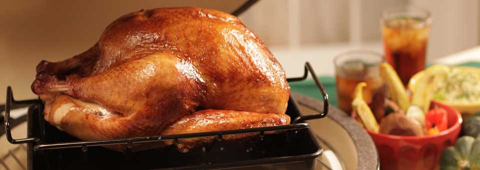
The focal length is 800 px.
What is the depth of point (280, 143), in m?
1.096
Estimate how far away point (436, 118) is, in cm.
145.2
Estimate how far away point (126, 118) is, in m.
1.011
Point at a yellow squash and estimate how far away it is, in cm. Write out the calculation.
Pixel: (364, 109)
Opposite edges: (355, 86), (373, 131)
Size in the image = √((373 − 355)² + (131 − 86)²) = 48 px
True size ≈ 8.4 cm
Depth = focal length × true size ÷ size in the image = 800 × 8.4 ÷ 48 = 140.0 cm
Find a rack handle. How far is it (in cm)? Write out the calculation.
Pixel: (320, 88)
Opposite edges: (307, 61), (315, 118)
Size in the image = √((315 − 307)² + (118 − 61)²) = 58 px
True size ≈ 7.5 cm
Depth = focal length × true size ÷ size in the image = 800 × 7.5 ÷ 58 = 103.4 cm
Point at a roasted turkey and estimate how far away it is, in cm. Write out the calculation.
Pixel: (165, 79)
Opposite edges: (33, 89), (283, 71)
Size in the image = √((283 − 33)² + (89 − 71)²) = 251 px
True size ≈ 32.9 cm
Depth = focal length × true size ÷ size in the image = 800 × 32.9 ÷ 251 = 104.9 cm
